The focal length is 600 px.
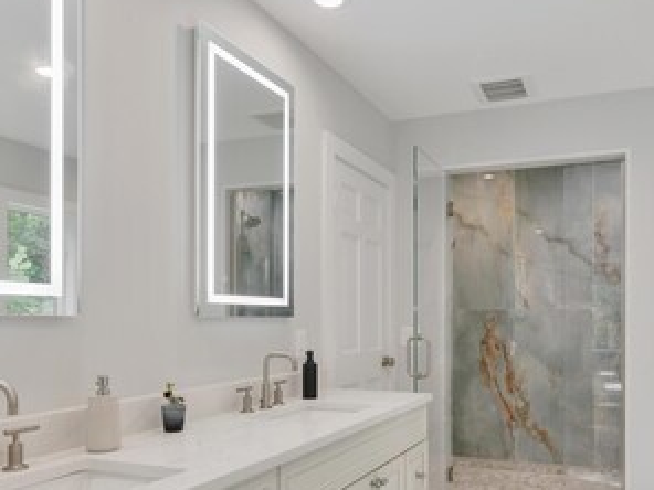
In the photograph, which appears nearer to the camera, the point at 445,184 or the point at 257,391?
the point at 257,391

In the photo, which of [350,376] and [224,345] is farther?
[350,376]

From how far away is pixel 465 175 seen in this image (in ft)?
13.6

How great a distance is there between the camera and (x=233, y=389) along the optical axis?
87.3 inches

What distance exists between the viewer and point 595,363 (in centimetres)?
421

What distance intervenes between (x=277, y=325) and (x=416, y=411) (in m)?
0.69

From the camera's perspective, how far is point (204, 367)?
2.12 meters

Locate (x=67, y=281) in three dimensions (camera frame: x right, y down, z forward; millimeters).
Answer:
(-664, 108, 1668)

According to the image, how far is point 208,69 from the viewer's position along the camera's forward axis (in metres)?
2.29

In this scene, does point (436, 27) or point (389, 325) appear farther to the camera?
point (389, 325)

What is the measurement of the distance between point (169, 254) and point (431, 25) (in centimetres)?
157

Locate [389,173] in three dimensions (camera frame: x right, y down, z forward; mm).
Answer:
(415, -431, 3831)

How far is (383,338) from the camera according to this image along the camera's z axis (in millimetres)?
3463

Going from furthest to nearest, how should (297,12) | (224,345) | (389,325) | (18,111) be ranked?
(389,325)
(297,12)
(224,345)
(18,111)

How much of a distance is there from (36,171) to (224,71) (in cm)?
93

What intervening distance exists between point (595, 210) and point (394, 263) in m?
1.70

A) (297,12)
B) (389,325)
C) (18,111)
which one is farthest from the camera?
(389,325)

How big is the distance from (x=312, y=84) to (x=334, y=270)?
88cm

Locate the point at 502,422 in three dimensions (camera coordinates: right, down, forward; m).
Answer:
(1.42, 1.43, 4.51)

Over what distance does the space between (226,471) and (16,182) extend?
2.90 feet

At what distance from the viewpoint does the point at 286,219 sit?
2605 mm

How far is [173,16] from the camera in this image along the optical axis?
2191mm

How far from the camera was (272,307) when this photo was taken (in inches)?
97.1
